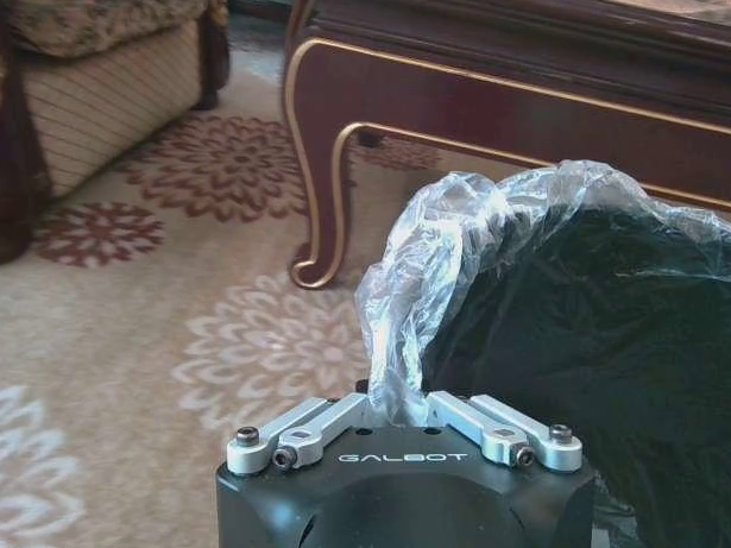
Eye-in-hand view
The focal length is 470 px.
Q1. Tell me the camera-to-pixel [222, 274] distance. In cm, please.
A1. I'd say 84 cm.

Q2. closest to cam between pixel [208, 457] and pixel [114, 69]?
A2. That would be pixel [208, 457].

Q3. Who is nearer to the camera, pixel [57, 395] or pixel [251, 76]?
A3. The closer one is pixel [57, 395].

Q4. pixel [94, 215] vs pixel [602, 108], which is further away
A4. Pixel [94, 215] is farther.

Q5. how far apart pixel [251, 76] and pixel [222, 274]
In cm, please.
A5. About 116 cm, straight-line.

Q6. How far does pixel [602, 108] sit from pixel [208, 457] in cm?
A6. About 66 cm apart.

